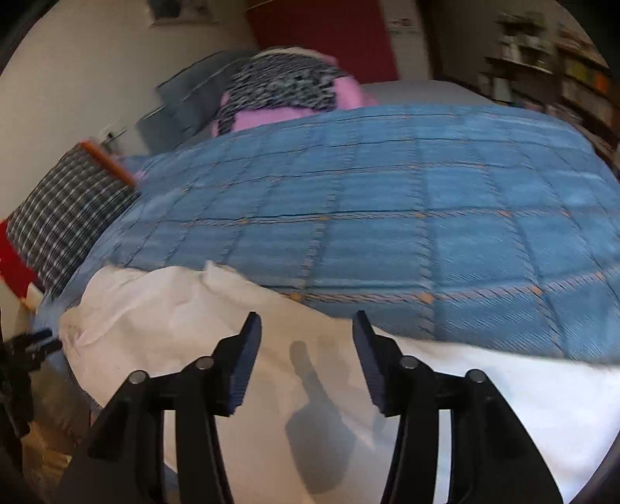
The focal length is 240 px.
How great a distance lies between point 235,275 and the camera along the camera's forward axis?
28.2 centimetres

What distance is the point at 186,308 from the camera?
261mm

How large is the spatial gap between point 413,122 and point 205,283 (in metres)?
0.565

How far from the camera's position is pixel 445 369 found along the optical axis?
13.9cm

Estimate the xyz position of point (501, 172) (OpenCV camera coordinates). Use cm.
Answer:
(34.4, -14.7, 29.4)

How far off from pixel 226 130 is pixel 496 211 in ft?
4.094

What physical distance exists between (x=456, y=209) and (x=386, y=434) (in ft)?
0.923

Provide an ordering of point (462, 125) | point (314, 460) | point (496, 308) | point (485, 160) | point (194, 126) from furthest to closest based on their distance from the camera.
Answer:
point (194, 126) > point (462, 125) > point (485, 160) > point (496, 308) > point (314, 460)

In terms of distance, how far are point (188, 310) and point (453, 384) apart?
0.902ft

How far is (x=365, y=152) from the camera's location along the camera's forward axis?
17.59 inches

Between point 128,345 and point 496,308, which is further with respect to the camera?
point 128,345

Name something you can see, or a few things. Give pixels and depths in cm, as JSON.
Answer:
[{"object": "blue bedspread", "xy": [387, 194], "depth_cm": 33.4}]

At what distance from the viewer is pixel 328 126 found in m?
0.560

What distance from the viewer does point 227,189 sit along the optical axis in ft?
1.594

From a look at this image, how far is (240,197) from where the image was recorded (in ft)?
1.453

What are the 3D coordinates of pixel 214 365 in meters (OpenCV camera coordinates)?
(-0.032, 0.038, 0.073)

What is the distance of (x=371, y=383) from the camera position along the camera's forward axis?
7.9 cm

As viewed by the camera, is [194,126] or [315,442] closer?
[315,442]
